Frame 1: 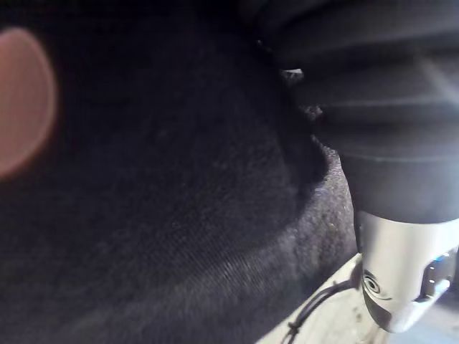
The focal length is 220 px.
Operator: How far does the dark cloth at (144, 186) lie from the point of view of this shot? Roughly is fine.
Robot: 87mm
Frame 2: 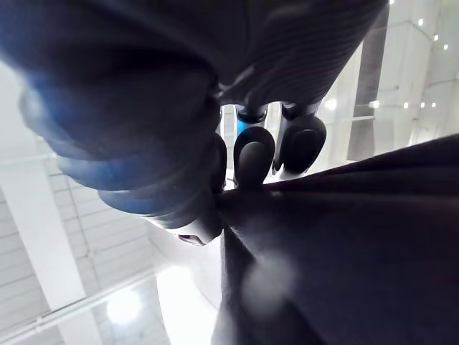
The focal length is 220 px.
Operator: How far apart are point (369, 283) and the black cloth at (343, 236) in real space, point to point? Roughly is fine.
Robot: 17mm
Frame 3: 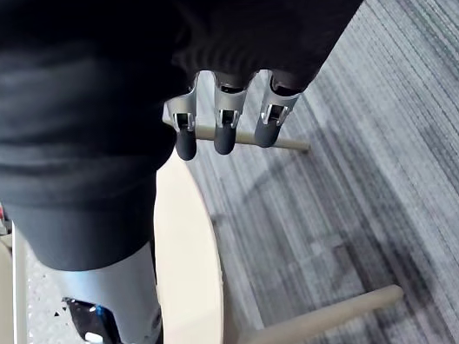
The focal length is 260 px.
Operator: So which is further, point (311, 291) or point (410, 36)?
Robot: point (311, 291)
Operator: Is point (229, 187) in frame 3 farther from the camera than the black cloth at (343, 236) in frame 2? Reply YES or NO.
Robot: YES
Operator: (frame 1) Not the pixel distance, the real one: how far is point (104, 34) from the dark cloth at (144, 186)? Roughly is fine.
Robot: 51mm
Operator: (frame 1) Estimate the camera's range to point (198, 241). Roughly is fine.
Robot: 99mm
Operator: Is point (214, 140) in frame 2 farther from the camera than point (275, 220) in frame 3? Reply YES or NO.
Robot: NO
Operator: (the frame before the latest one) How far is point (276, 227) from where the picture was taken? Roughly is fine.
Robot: 87mm
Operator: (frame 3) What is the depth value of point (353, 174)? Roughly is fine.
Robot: 554mm
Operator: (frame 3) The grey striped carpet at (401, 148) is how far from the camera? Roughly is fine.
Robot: 487mm
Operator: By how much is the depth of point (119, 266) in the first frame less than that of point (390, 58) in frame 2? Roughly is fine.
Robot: 259mm
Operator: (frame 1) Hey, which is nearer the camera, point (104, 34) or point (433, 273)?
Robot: point (104, 34)
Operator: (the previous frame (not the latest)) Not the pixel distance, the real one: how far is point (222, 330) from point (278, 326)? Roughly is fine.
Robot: 16mm
